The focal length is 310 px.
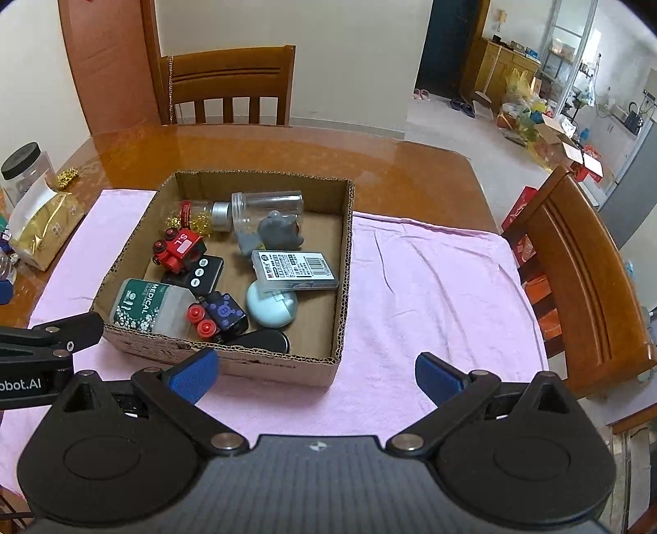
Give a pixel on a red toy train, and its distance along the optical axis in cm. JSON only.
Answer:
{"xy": [178, 246], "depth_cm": 31.9}

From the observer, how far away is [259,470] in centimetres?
4.7

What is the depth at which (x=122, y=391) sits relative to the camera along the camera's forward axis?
0.076 m

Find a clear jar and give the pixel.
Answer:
[267, 207]

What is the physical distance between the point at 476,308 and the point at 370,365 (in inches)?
6.55

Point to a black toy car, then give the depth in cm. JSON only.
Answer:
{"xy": [219, 314], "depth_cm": 29.2}

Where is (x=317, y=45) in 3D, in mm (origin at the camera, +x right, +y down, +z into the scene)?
(-11, -1481, 1498)

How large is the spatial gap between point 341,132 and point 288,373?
520 mm

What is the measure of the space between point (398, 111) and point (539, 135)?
66.92 inches

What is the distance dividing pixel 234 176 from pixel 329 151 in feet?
0.762

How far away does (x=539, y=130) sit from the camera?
7.079ft

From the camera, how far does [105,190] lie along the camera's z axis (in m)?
0.451

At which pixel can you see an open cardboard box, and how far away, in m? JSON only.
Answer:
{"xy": [347, 255], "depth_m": 0.305}

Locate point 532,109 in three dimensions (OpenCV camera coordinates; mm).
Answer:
(2338, -1882, 2338)

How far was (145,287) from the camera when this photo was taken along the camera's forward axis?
0.937ft

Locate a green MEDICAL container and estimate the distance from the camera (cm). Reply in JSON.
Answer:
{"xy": [143, 306], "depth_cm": 27.6}

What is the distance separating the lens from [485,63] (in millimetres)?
2387

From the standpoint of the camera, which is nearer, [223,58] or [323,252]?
[323,252]

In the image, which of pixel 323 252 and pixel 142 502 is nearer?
pixel 142 502

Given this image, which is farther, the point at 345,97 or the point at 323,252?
the point at 345,97

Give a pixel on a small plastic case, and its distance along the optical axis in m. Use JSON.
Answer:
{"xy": [297, 269], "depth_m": 0.328}

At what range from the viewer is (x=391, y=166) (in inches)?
20.87

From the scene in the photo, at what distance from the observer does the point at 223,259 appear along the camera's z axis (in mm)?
367
